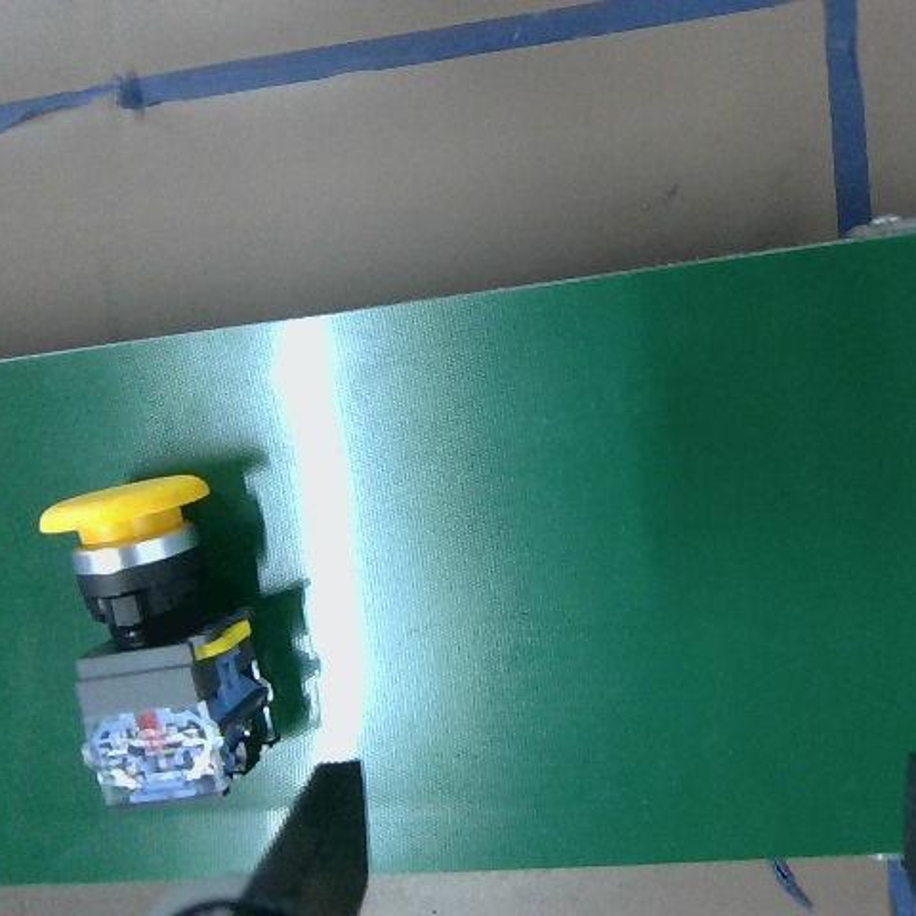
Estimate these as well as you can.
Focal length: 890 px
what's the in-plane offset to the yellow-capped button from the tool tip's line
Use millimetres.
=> left by 118mm, up by 38mm
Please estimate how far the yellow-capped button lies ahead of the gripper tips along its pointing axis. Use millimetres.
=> 65mm
